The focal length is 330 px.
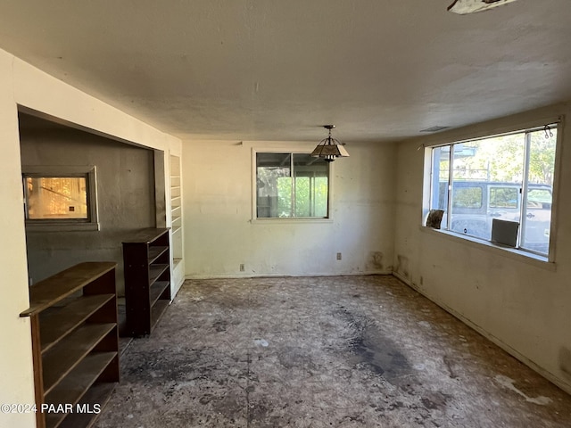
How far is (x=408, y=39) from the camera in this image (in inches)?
57.1

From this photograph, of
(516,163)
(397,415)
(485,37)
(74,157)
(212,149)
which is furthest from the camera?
(212,149)

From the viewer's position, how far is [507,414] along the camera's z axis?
7.86 feet

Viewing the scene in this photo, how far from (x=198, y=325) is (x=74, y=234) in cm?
219

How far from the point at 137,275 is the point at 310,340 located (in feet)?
6.38

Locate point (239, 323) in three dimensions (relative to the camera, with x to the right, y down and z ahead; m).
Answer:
(-0.54, 1.29, 3.94)

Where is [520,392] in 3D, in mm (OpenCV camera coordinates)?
(1859, 1415, 2639)

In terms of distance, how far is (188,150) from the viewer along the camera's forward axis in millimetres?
5414

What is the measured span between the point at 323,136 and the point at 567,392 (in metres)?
3.82

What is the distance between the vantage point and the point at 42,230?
441 centimetres

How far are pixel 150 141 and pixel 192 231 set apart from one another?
2.07 metres

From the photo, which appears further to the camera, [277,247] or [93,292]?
[277,247]

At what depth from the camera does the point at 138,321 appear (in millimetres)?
3553

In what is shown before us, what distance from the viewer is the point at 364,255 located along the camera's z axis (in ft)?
19.5

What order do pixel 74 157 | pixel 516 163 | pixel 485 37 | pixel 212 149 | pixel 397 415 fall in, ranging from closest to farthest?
pixel 485 37 → pixel 397 415 → pixel 516 163 → pixel 74 157 → pixel 212 149

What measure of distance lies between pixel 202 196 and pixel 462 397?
4371mm

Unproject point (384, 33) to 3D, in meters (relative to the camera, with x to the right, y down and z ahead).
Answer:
(0.41, -0.75, 1.39)

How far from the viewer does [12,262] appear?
1.61 m

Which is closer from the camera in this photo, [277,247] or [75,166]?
[75,166]

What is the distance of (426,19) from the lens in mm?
1267

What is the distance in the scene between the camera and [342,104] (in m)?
2.76

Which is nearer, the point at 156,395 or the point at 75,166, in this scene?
the point at 156,395

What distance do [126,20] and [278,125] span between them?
2666mm
